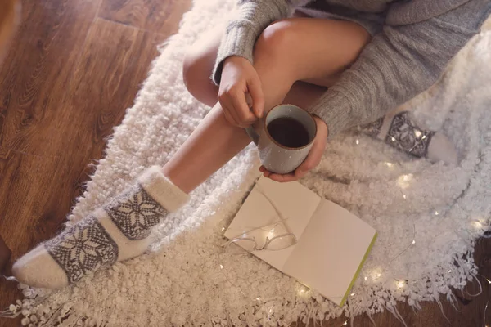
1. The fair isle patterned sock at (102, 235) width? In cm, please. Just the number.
9.5
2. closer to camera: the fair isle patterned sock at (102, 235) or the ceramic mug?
ceramic mug
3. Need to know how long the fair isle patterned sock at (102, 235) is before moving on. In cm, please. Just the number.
32.5
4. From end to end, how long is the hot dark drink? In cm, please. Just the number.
7.0
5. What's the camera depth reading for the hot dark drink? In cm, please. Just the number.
103.8
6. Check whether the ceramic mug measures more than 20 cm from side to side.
No
